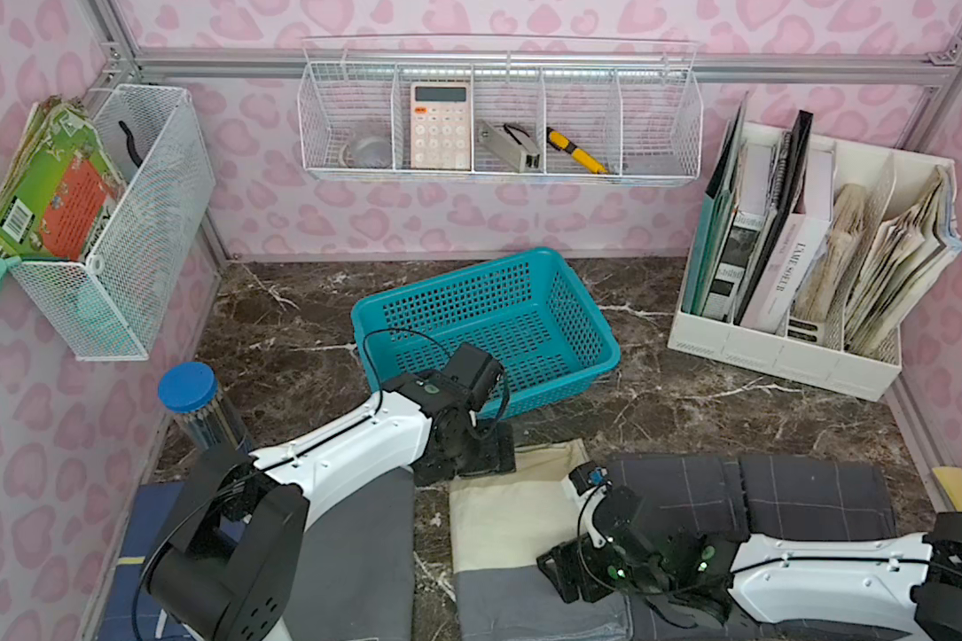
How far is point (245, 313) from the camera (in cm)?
116.0
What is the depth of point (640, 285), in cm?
118.8
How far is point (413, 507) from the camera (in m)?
0.911
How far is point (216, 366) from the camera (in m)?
1.088
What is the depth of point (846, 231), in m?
0.986
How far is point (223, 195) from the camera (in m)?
1.172
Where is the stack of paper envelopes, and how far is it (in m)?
(895, 264), 0.940 m
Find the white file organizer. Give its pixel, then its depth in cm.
(812, 255), 94.8 cm
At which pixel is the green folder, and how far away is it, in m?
(715, 214), 0.893 m
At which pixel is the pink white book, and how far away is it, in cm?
(776, 293), 101.0 cm
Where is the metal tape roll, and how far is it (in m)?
(371, 154), 0.982 m
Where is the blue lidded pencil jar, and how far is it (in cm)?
(189, 392), 80.8 cm
